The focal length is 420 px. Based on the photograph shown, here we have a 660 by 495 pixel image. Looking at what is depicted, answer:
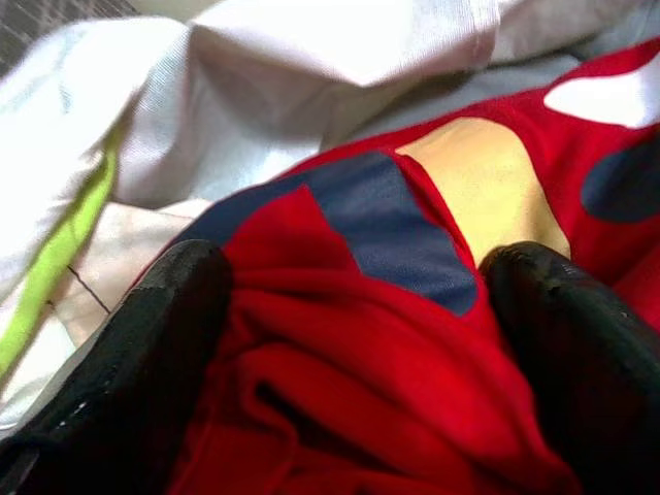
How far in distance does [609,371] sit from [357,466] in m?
0.042

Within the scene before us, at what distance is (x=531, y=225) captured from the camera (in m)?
0.110

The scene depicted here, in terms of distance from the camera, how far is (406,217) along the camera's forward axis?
103 millimetres

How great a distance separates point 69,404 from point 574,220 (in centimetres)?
11.8

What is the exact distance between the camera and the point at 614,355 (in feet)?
0.203

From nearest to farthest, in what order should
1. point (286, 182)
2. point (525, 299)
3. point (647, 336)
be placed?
point (647, 336), point (525, 299), point (286, 182)

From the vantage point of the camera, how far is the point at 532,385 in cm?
8.0

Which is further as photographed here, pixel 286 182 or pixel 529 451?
pixel 286 182

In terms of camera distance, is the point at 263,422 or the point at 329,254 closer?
the point at 263,422

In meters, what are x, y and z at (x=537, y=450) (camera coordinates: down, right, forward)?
(0.035, 0.035, 0.069)

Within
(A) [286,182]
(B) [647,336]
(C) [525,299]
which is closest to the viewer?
(B) [647,336]

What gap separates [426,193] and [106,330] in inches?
2.95

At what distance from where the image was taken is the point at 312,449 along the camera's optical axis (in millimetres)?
69

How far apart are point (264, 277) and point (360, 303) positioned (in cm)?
2.5

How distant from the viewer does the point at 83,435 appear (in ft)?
0.171

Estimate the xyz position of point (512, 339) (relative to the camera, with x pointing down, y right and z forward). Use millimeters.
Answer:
(21, 39, 89)

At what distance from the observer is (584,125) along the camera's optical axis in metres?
0.124

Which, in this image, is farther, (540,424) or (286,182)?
(286,182)

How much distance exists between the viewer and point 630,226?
0.344 ft

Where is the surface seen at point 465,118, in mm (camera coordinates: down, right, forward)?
(-39, 42, 128)

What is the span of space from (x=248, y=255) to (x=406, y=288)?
4.0 centimetres

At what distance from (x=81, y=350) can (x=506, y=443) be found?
0.071 m

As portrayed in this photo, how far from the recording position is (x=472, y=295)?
0.091 meters
